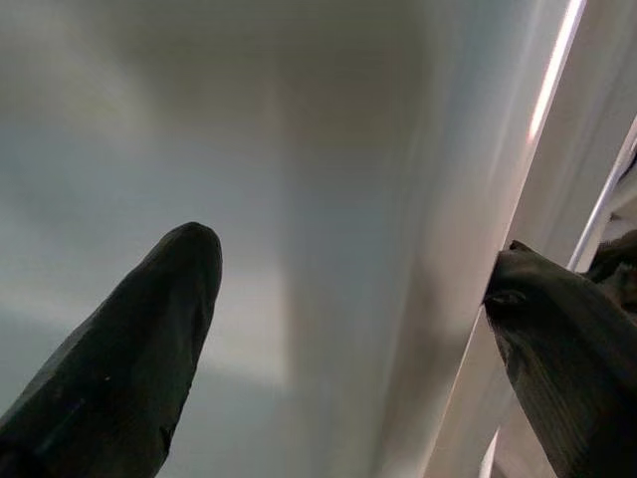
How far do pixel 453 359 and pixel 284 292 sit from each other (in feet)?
0.330

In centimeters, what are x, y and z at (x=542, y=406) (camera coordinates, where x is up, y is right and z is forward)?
(-3.1, 4.0, 7.0)

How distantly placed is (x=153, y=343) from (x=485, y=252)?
68 millimetres

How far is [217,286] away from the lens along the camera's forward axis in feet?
0.279

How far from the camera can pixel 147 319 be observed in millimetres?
66

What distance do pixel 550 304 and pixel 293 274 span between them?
111 mm

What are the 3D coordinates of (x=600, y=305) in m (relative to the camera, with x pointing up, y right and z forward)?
(-0.012, 0.048, 0.069)

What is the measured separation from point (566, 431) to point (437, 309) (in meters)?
0.030

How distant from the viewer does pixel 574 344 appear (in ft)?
0.227

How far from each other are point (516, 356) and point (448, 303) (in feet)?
0.055

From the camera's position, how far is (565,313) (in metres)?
0.072

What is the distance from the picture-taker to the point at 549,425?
68mm

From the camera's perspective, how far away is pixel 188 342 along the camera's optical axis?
0.081m

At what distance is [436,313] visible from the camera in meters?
0.086

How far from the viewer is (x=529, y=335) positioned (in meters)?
0.079

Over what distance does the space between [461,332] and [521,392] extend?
1.6cm

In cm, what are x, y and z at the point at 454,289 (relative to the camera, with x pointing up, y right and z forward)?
(-1.2, 2.9, 8.7)

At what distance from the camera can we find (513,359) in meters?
0.084
